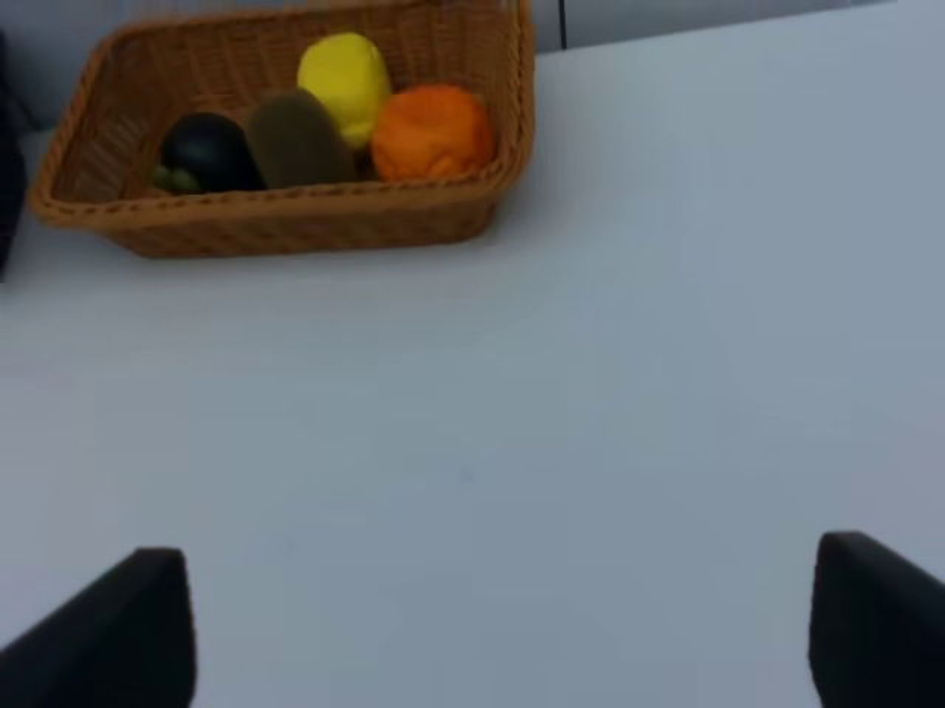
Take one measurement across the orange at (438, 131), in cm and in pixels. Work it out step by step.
Real size ≈ 6.8 cm
Edges: (374, 135), (492, 128)
Size in the image = √((492 - 374)² + (135 - 128)²) = 118 px
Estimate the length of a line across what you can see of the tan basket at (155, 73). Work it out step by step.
Real size ≈ 28.8 cm
Edges: (51, 143), (533, 115)
Size in the image = √((533 - 51)² + (143 - 115)²) = 483 px
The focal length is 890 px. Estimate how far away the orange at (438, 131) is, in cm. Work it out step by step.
Depth = focal length × real size / size in the image = 890 × 6.8 / 118 = 51.3 cm
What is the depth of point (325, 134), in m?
0.504
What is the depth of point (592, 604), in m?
0.395
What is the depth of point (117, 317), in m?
0.534
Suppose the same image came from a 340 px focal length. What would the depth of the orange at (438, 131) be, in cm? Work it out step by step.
Depth = focal length × real size / size in the image = 340 × 6.8 / 118 = 19.6 cm
